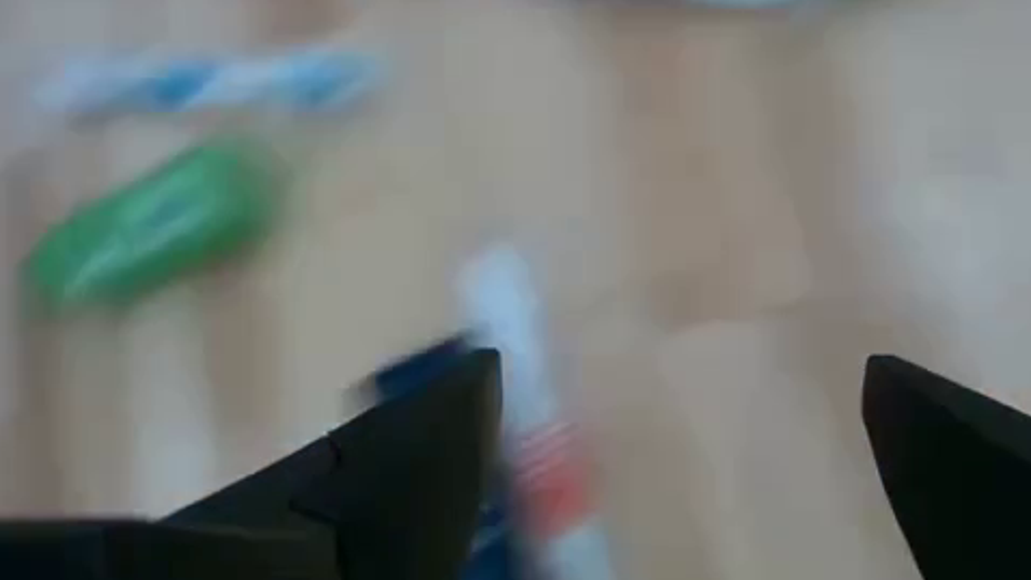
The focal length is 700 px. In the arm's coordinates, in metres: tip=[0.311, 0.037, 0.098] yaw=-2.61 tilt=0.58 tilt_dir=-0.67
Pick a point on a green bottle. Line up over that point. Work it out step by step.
Green bottle: at (197, 208)
Where the gripper would land: (738, 383)
Error right in the picture ≈ -0.182 m
Error up in the picture ≈ 0.059 m
Picture right, in the arm's axes = (cos(yaw), sin(yaw)) = (cos(-2.61), sin(-2.61)) = (-0.862, -0.507)
Picture up, in the arm's axes = (-sin(yaw), cos(yaw)) = (0.507, -0.862)
Move = error right * picture right + error up * picture up = -0.182 * (-0.862, -0.507) + 0.059 * (0.507, -0.862) = (0.187, 0.041) m
New position = tip + move = (0.311, 0.037) + (0.187, 0.041) = (0.498, 0.078) m
Length of the move = sqrt(0.187^2 + 0.041^2) = 0.191 m
Lined up before the move (within 0.02 m)? 0.191 >= 0.02, so no
